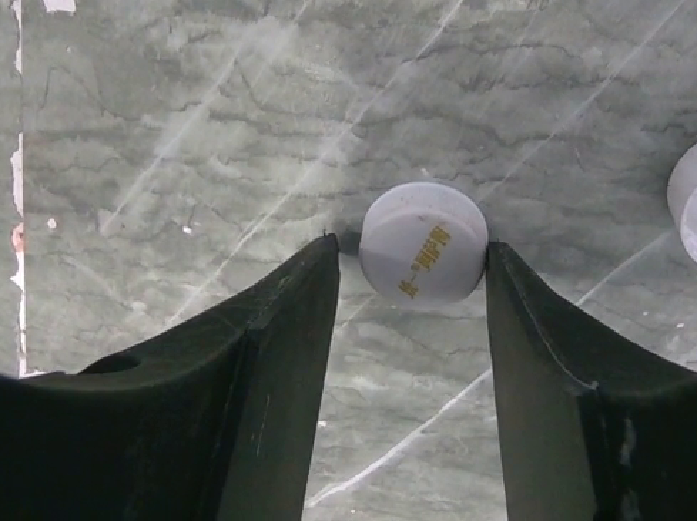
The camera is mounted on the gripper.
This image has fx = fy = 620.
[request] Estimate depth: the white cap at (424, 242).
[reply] 14.3 centimeters
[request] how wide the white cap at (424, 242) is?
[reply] 3.0 centimeters
